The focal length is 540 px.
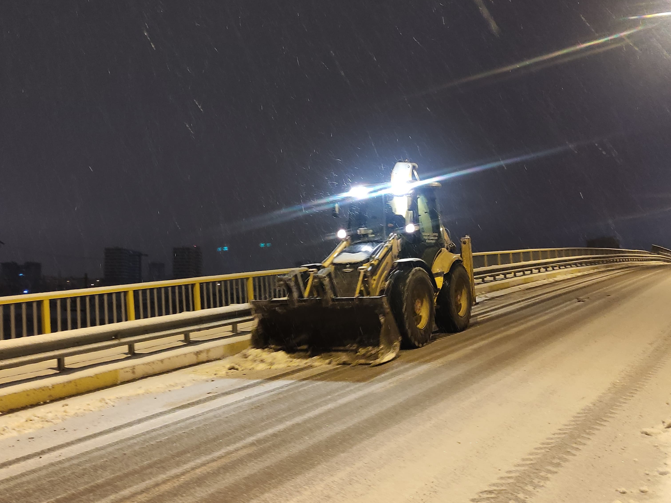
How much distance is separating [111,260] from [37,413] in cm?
1847

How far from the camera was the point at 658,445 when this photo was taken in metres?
4.32

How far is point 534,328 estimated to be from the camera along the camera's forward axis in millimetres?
10408

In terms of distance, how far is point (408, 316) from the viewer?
8.42 meters

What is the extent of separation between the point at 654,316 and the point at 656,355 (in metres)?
4.16

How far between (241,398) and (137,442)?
1.54m

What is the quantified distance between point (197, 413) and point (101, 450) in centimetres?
117

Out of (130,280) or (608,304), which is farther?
(130,280)

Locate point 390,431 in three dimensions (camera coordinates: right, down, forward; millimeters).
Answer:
(490, 1610, 4835)

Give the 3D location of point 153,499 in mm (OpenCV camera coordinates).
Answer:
(-1239, 1690, 3652)

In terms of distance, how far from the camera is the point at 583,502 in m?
3.41

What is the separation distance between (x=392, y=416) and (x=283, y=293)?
4.47 metres

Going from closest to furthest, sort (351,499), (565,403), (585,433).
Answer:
(351,499)
(585,433)
(565,403)

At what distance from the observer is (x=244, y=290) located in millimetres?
10916

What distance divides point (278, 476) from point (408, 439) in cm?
124

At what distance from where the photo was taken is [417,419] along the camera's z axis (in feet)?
16.9

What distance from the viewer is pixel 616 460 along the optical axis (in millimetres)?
4060

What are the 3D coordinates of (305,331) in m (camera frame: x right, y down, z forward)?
(-0.48, 1.26, 8.50)

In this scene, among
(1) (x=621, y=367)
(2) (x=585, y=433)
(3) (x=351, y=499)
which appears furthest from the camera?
(1) (x=621, y=367)

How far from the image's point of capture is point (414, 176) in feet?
33.9

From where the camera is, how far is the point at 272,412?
5606 mm

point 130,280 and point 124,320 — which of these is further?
point 130,280

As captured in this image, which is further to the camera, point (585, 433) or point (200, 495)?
point (585, 433)
